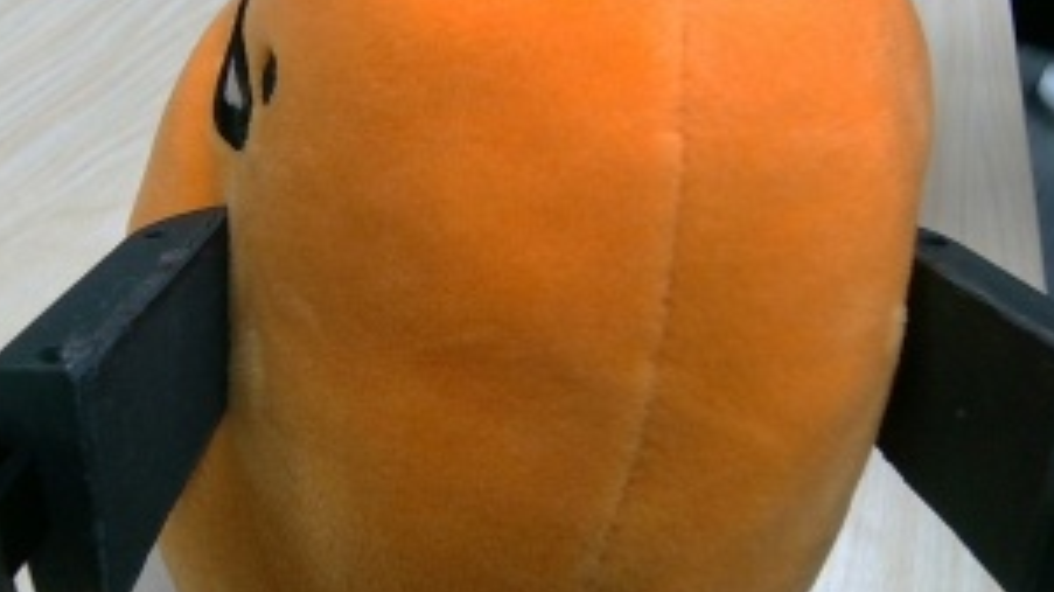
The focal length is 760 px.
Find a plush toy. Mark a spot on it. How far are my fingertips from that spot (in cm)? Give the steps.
Where the fingertips would meet: pixel (526, 250), depth ≈ 11.4 cm
Plush toy: pixel (548, 117), depth ≈ 6.2 cm
Forward = object depth - fingertip depth = 6.2 - 11.4 = -5.2 cm
Right of the fingertips ≈ -0.3 cm
Down from the fingertips ≈ -1.4 cm
Total distance = √(forward² + right² + down²) = √((-5.2)² + (-0.3)² + (-1.4)²) = 5.4 cm
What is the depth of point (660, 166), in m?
0.062
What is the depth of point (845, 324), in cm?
6.8
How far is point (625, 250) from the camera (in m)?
0.063
